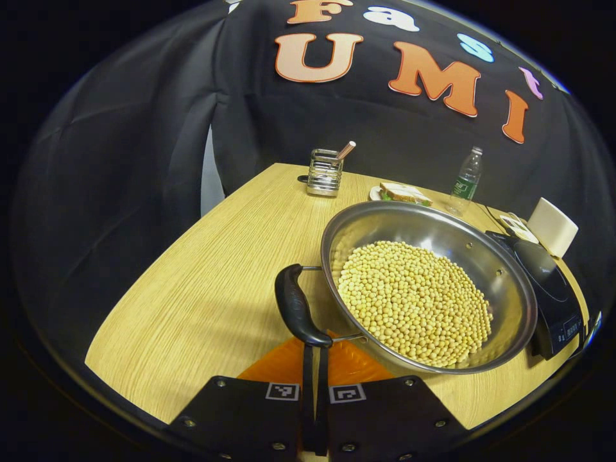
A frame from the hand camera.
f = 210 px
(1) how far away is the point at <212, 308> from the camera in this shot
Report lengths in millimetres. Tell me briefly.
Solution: 184 mm.
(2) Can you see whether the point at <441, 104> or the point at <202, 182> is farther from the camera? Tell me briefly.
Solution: I'd go with the point at <202, 182>.
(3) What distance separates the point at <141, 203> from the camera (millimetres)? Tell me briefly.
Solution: 445 mm.
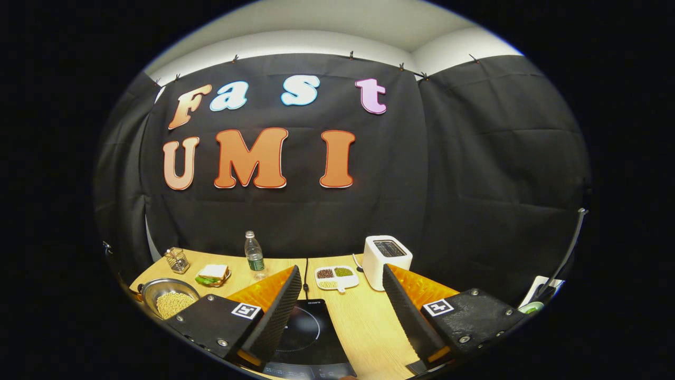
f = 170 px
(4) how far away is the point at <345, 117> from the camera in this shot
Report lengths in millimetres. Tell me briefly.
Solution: 794 mm.
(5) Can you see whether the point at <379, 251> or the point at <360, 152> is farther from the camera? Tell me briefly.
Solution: I'd go with the point at <360, 152>.
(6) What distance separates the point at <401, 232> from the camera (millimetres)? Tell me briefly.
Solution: 895 mm.
